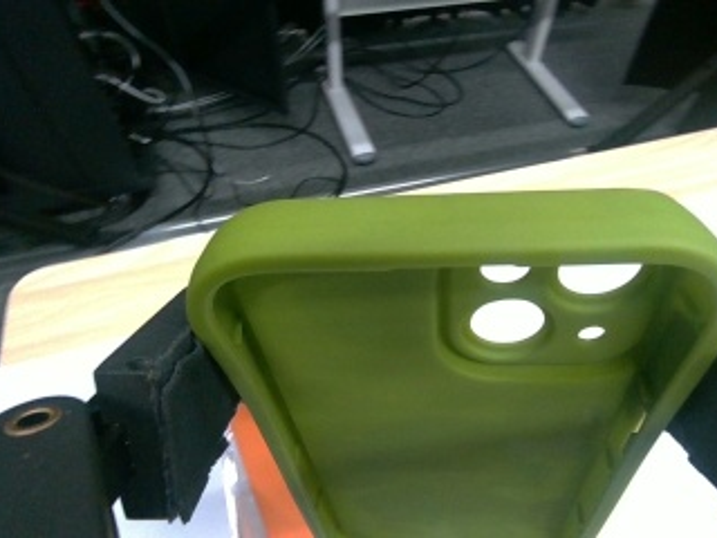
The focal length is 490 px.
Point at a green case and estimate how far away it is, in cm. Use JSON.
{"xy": [444, 431], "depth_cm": 9.6}
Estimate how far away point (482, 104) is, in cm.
165.5
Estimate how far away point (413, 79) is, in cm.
172.5
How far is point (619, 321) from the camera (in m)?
0.079
